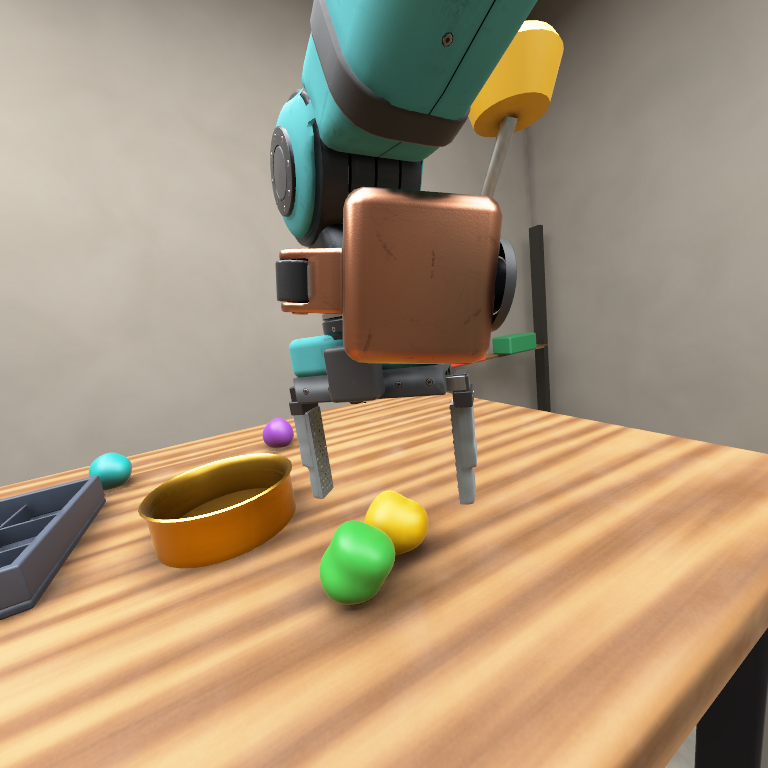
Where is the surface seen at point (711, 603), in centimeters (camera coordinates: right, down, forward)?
(18.5, 12.4, 18.8)

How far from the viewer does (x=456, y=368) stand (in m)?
2.04

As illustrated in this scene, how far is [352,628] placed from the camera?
0.20m

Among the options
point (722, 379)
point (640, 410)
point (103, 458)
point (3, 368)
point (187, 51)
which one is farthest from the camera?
point (640, 410)

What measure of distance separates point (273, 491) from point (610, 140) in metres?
2.35

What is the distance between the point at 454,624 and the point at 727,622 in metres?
0.15

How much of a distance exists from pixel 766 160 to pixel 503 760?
210.5cm

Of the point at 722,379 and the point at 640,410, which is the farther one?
the point at 640,410

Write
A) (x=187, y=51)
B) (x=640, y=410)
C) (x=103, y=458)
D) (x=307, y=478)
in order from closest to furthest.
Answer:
(x=307, y=478) → (x=103, y=458) → (x=187, y=51) → (x=640, y=410)

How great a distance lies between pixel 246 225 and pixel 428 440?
1384 millimetres

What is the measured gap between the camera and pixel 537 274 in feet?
6.86

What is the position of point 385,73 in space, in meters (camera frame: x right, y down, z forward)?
(0.001, -0.124, 0.133)

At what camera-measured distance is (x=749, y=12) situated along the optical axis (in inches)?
49.46

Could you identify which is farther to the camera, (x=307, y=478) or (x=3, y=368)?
(x=3, y=368)

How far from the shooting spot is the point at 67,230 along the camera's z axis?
117.8 cm

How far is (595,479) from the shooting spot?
0.33 m

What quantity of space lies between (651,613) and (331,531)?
0.23 metres

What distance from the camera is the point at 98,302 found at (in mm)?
1236

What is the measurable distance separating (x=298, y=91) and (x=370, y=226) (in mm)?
131

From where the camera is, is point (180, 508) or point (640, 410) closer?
point (180, 508)

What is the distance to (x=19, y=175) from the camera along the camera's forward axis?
1.11 meters

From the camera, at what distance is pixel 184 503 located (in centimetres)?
35.9

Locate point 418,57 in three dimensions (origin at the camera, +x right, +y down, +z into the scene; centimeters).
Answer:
(1.3, -12.4, 12.6)
